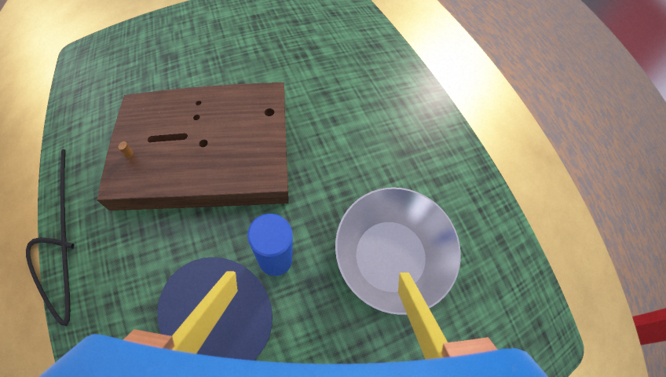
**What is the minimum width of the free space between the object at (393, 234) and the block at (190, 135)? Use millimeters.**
45

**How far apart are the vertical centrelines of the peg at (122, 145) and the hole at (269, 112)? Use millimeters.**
128

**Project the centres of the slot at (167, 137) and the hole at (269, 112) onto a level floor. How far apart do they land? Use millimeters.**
91

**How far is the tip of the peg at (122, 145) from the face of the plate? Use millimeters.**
14

